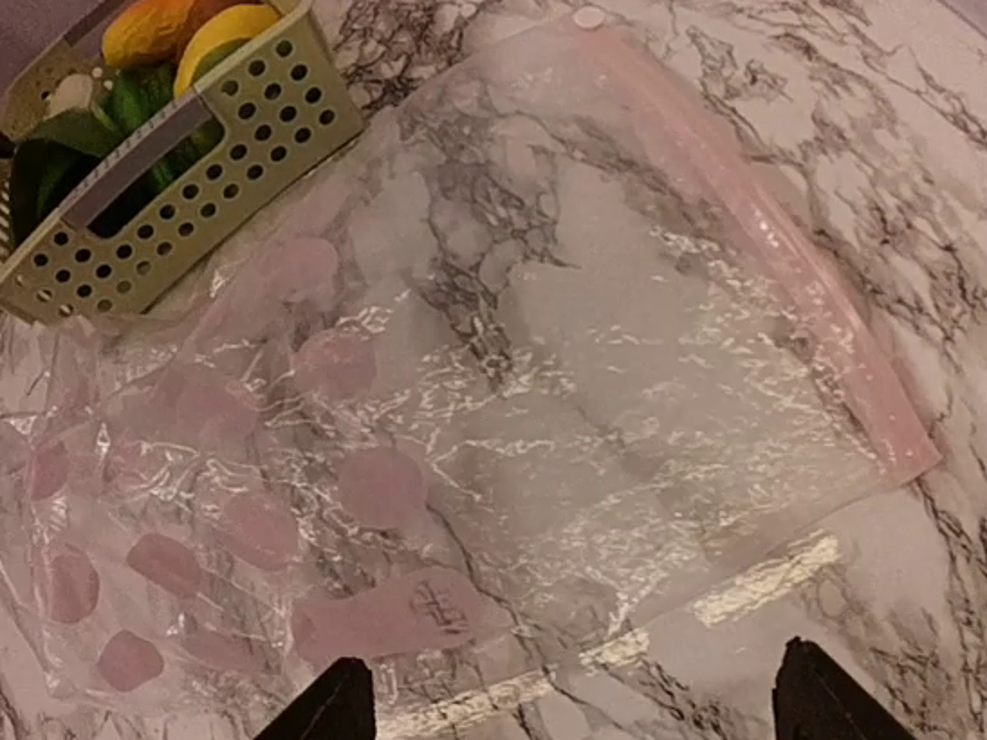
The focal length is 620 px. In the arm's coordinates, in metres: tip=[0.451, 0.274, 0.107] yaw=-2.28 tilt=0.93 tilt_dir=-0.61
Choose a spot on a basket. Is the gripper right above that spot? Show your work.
Basket: at (285, 111)
Going straight down, the gripper lands at: (607, 679)
Gap right in the picture ≈ -0.138 m
Gap up in the picture ≈ 0.232 m
Picture right, in the arm's axes = (cos(yaw), sin(yaw)) = (cos(-2.28), sin(-2.28)) = (-0.651, -0.759)
Picture up, in the arm's axes = (-sin(yaw), cos(yaw)) = (0.759, -0.651)
Move = gap right · picture right + gap up · picture up = -0.138 · (-0.651, -0.759) + 0.232 · (0.759, -0.651) = (0.266, -0.046) m
Goal = tip + move = (0.451, 0.274) + (0.266, -0.046) = (0.717, 0.228) m
Length of the move = √(0.266² + (-0.046)²) = 0.270 m
Lined up (within 0.02 m)? 0.270 ≥ 0.02, so no
